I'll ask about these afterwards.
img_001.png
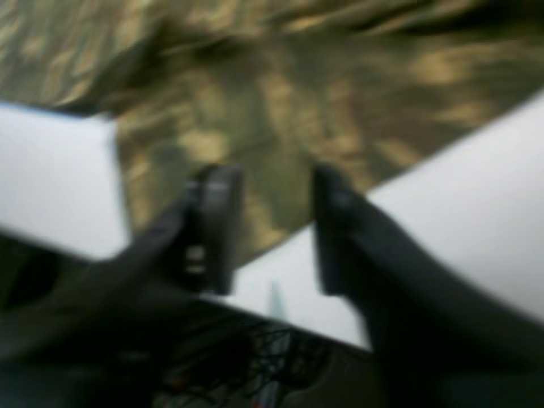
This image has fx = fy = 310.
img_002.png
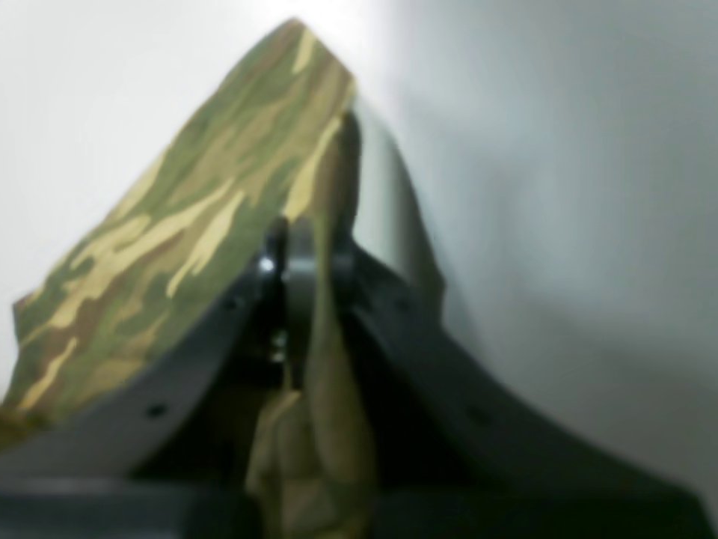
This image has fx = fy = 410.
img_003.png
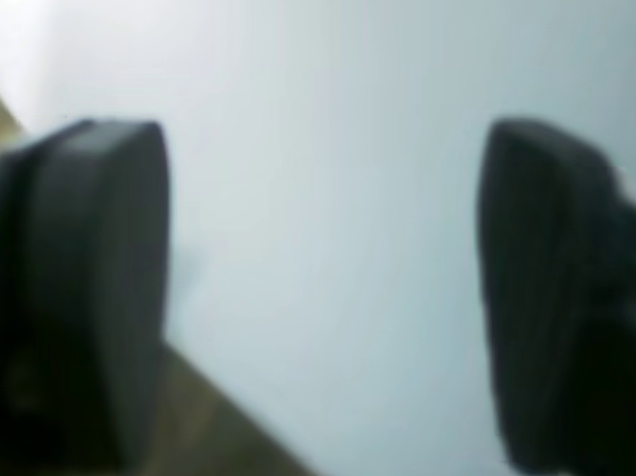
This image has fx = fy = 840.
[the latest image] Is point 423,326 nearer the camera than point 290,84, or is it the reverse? Point 423,326, I think.
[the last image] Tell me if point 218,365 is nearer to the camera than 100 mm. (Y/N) N.
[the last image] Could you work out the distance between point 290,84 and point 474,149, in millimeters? Roughly 56 mm in a straight line.
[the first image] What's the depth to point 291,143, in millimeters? About 203 mm from the camera.
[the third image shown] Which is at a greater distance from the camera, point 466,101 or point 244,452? Point 466,101 is deeper.
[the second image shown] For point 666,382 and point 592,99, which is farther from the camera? point 592,99
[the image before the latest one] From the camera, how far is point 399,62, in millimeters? 137 mm from the camera.
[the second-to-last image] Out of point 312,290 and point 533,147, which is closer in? The closer one is point 312,290.
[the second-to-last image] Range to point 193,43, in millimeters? I'd say 192 mm.
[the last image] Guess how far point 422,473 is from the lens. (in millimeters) It's 173 mm away.
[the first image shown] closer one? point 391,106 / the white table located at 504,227 It's the white table located at 504,227.
